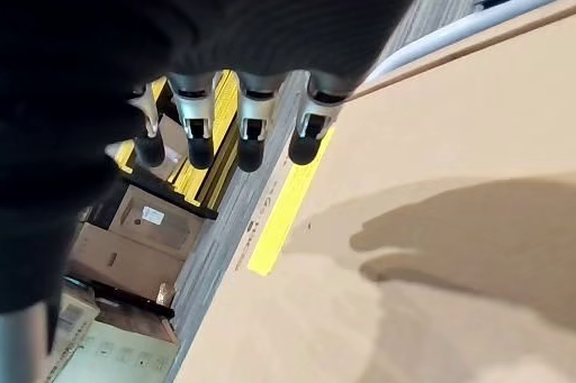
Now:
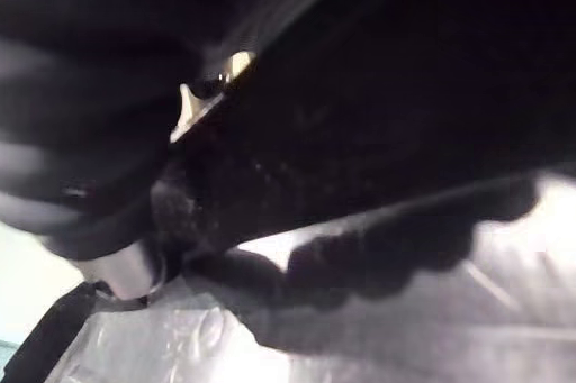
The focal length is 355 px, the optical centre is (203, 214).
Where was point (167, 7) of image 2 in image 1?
on the gripper
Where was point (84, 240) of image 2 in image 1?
on the gripper
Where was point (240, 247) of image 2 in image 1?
out of view
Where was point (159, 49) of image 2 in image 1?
on the gripper
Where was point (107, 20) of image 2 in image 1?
on the gripper
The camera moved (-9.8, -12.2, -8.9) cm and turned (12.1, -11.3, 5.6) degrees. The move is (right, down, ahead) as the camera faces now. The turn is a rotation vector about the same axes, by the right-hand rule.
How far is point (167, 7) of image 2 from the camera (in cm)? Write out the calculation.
In image 1: it moves with the camera, so can't triangulate
Estimated depth ≈ 5.6 cm
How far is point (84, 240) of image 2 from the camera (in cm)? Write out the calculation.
In image 1: it moves with the camera, so can't triangulate
Estimated depth ≈ 8.9 cm
